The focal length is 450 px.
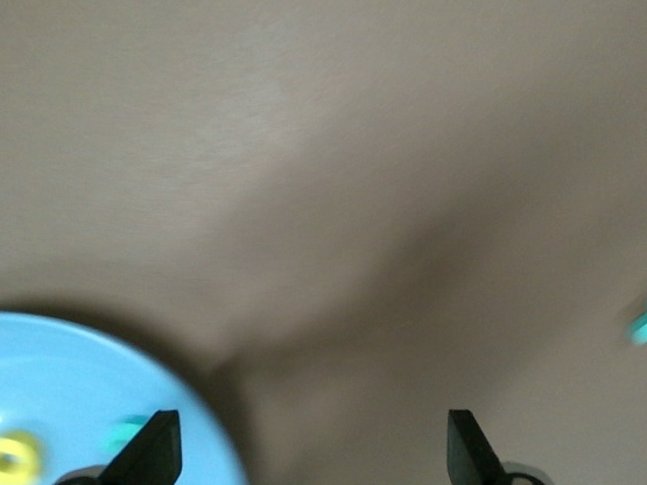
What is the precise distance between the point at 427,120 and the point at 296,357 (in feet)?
0.42

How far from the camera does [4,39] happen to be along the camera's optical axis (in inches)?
7.71

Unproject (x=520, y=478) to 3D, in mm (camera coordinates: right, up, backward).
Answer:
(46, -56, -103)

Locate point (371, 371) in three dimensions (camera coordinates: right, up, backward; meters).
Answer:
(0.024, -0.063, -0.221)

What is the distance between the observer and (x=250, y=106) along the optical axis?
202 millimetres

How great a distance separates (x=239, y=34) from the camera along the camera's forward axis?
0.20 metres

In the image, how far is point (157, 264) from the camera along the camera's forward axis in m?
0.21

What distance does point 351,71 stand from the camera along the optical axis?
0.657ft

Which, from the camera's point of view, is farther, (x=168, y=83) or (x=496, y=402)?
(x=496, y=402)

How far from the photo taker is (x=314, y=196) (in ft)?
0.68

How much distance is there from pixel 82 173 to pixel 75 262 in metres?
0.04

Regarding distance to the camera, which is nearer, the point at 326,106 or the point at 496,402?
the point at 326,106

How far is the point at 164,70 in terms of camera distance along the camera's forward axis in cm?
19.9

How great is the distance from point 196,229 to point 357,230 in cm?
7.4

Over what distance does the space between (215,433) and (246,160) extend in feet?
0.40

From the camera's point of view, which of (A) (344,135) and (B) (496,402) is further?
(B) (496,402)

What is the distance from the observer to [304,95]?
0.20 m

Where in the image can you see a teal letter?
(127, 435)
